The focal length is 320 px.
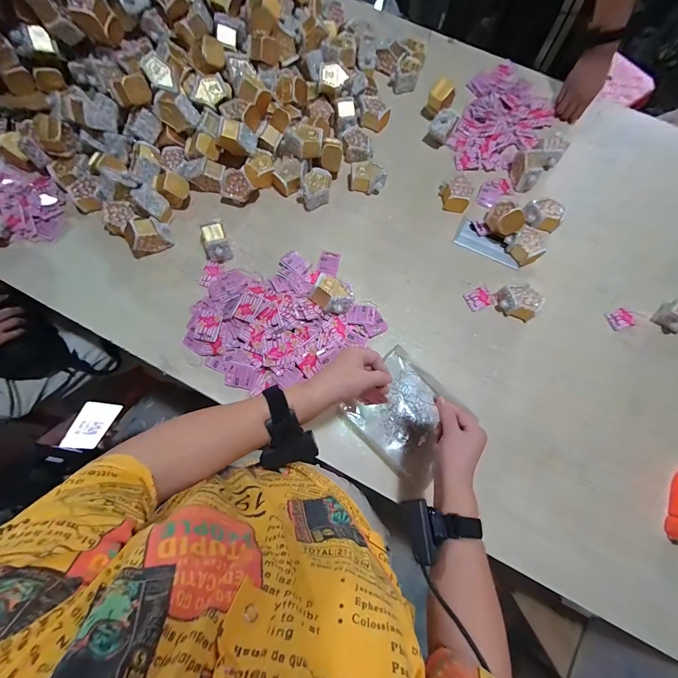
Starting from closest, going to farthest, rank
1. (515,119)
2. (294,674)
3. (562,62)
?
(294,674) < (515,119) < (562,62)

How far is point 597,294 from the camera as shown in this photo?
70.5 cm

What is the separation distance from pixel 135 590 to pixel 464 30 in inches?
80.07

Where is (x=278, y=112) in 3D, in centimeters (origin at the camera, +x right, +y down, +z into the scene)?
(-14.2, -52.9, 75.5)

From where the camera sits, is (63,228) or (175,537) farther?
(63,228)

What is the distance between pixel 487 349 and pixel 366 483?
370 mm

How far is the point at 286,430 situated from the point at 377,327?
34.1cm

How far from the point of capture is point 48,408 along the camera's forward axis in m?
0.874

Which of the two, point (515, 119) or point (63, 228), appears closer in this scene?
point (63, 228)

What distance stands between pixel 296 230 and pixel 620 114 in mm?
939

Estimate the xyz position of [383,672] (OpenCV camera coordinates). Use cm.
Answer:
(2.9, 21.9, 21.3)

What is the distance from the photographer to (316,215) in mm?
792

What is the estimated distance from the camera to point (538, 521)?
23.88 inches

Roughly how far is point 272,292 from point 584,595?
818 millimetres

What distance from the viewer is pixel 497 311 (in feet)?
2.302

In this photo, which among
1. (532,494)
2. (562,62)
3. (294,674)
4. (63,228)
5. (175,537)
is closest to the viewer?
(294,674)

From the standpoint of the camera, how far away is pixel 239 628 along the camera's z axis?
20.5 cm

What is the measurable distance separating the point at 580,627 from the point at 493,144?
118.2 cm

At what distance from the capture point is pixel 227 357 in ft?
2.096

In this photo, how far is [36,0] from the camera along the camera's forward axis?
57.4 centimetres

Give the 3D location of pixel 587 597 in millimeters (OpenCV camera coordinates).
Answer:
(455, 474, 593)

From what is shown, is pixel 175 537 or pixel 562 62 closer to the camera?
pixel 175 537

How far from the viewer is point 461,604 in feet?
1.171
